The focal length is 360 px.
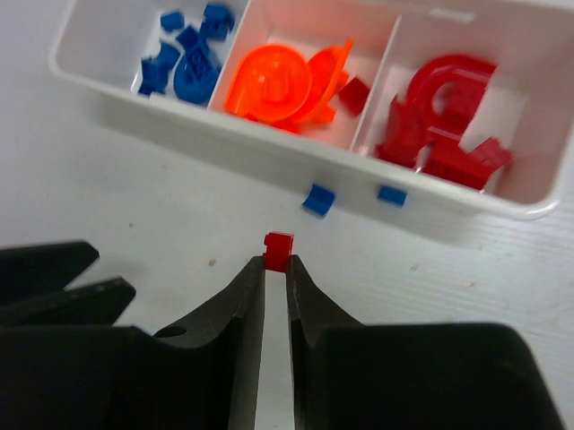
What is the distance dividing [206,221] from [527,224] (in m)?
0.197

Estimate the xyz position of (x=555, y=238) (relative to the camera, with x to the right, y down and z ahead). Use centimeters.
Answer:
(14.8, 1.2, 19.4)

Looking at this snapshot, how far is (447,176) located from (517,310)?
0.085 m

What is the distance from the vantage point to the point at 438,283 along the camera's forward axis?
0.206m

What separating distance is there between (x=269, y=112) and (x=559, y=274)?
0.188 m

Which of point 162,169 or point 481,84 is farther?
point 162,169

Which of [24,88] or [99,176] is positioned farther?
[24,88]

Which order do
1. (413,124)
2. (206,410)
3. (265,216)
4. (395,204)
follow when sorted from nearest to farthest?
(206,410) → (413,124) → (395,204) → (265,216)

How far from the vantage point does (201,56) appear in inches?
9.17

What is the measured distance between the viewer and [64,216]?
272 millimetres

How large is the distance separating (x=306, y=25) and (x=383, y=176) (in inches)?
5.04

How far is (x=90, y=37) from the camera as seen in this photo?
0.750 ft

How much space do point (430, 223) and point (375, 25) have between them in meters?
0.119

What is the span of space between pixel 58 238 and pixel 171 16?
0.189 m

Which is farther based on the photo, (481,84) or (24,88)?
(24,88)

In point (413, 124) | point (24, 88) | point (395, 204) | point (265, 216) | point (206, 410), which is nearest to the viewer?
point (206, 410)

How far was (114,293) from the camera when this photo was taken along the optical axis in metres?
0.154

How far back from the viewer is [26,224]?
11.01 inches

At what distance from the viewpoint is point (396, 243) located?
0.214 meters

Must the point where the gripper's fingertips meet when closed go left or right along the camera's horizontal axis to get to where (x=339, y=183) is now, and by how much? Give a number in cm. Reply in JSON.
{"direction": "right", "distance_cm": 3.7}

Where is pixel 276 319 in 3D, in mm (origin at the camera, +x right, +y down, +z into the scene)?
(-8, 65, 226)

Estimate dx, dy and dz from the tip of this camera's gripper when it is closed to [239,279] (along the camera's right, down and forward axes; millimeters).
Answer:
(-11, 1, -34)

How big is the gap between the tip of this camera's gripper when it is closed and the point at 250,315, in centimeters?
4.9

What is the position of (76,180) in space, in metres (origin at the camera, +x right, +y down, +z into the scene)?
(-0.165, -0.029, 0.273)

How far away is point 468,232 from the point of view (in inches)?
8.07

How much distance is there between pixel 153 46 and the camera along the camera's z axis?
0.874ft

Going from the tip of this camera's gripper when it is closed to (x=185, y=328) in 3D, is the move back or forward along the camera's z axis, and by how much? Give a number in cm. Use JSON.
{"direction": "back", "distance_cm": 7.4}
